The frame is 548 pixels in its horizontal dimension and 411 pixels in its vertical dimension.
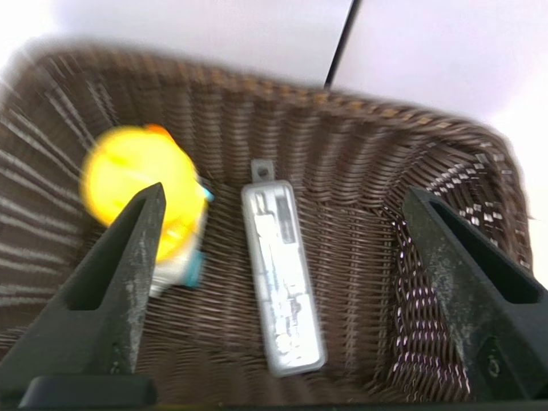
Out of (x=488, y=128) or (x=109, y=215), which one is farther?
(x=488, y=128)

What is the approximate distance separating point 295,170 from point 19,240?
0.613 ft

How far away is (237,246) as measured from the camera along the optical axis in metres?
0.287

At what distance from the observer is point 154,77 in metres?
0.225

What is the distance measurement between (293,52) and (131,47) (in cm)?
10.2

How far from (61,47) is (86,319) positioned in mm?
215

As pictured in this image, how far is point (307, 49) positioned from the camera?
0.206 meters

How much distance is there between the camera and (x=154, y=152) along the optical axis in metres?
0.182

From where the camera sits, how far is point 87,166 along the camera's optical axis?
0.839ft

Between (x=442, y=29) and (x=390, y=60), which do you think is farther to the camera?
(x=390, y=60)

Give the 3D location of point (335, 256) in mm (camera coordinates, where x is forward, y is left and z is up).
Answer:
(290, -48, -40)

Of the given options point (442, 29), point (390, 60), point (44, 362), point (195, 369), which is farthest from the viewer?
point (195, 369)

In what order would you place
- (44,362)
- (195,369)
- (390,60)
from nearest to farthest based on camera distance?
1. (44,362)
2. (390,60)
3. (195,369)

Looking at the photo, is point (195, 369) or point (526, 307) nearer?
point (526, 307)

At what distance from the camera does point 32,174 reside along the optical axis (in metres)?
0.214

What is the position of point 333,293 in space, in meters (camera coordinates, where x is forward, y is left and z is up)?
(0.280, -0.044, -0.067)

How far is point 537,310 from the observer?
0.080 metres

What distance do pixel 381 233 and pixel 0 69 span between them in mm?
320

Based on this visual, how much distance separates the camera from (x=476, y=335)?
89 millimetres

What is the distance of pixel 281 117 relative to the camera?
0.236 meters

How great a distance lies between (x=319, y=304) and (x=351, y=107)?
143 millimetres

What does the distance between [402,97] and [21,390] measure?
230 millimetres

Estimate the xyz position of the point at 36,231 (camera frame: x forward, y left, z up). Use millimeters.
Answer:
(219, 146, -16)
